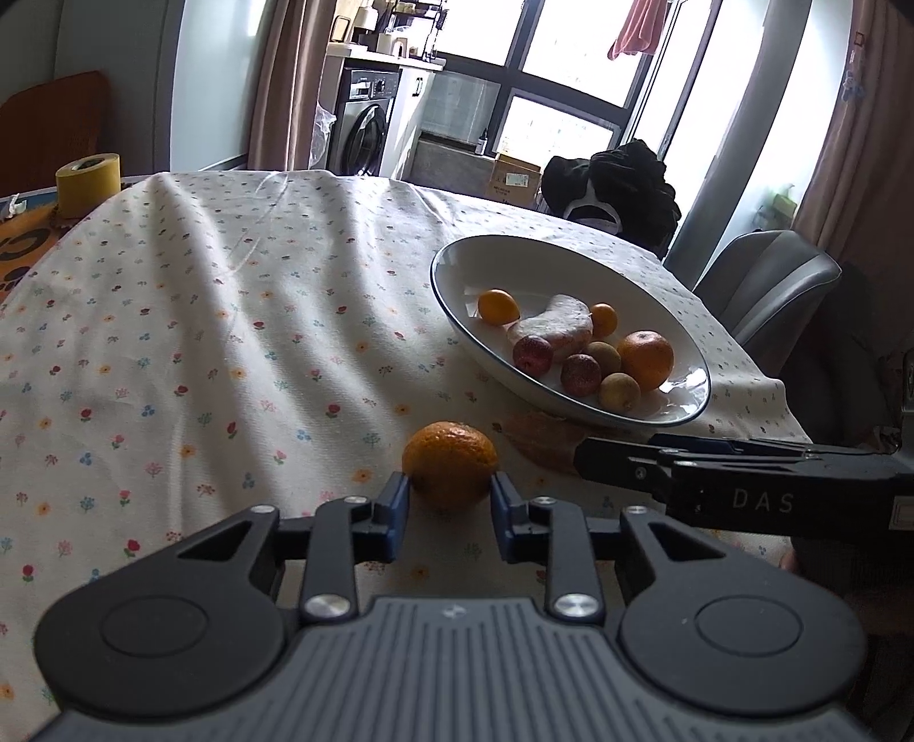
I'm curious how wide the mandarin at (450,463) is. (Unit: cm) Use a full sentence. In reality, the mandarin at (450,463) is 3.2 centimeters wide.
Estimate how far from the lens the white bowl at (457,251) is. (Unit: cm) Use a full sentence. In camera coordinates, the white bowl at (457,251) has a depth of 29.5 centimeters.
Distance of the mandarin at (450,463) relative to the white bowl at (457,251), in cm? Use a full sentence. Measured point to point, the white bowl at (457,251) and the mandarin at (450,463) are 19.3 centimeters apart.
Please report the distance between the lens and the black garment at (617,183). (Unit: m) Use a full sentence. The black garment at (617,183) lies at roughly 1.090 meters from the camera.
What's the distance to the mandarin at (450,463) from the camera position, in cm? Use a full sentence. The depth of the mandarin at (450,463) is 14.4 centimeters.
